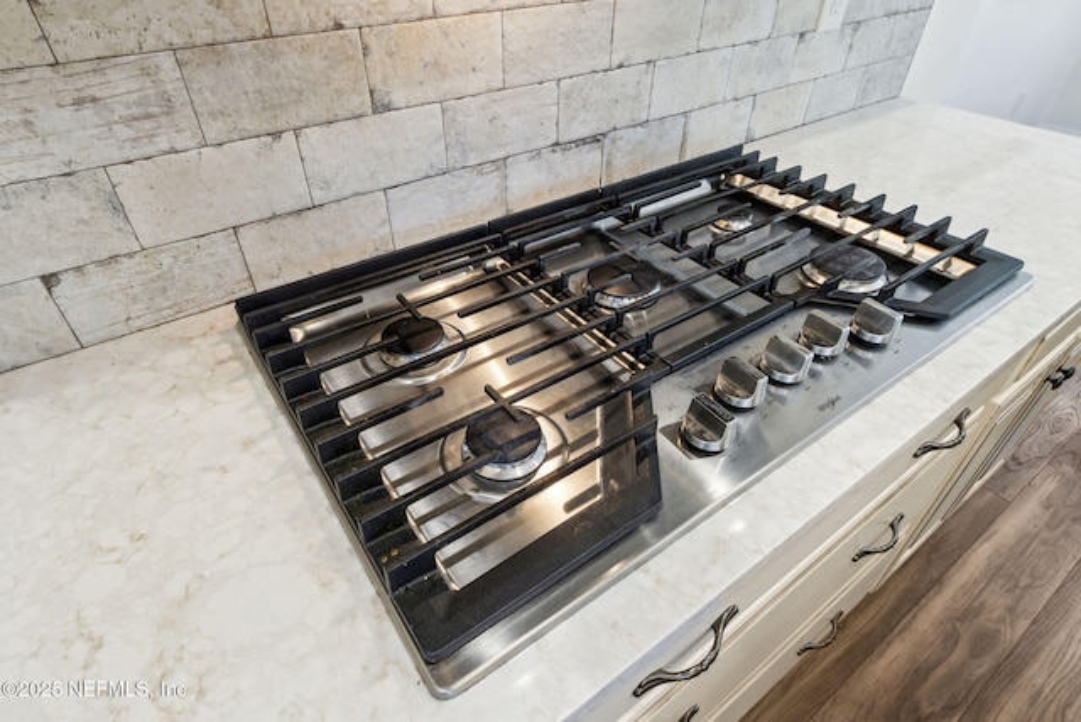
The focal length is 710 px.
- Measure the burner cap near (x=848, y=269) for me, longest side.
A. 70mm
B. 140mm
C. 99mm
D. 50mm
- C. 99mm
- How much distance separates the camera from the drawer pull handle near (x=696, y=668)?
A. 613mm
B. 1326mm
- A. 613mm
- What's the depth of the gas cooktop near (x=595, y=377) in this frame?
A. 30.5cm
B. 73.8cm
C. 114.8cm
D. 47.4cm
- B. 73.8cm
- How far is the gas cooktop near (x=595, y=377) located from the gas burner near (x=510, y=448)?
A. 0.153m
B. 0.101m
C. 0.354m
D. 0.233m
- A. 0.153m
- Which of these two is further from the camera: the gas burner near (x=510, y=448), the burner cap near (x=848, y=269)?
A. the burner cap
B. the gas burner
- A. the burner cap
